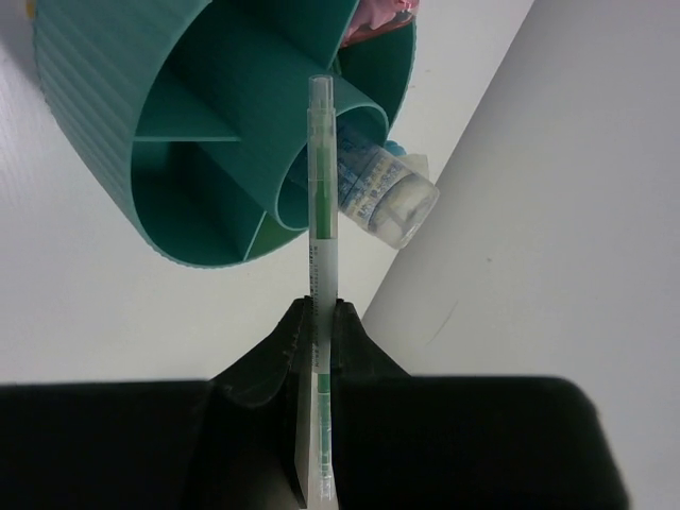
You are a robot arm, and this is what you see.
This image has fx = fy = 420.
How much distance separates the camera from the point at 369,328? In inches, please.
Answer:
42.2 inches
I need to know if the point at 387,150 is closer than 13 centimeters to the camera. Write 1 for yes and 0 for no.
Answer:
0
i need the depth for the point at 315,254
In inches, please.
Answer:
5.2 inches
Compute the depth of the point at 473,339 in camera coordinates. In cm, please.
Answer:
84.6 centimeters
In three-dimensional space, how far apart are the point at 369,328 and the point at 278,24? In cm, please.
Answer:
95.4 centimeters
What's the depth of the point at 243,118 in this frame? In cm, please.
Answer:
15.1 centimeters
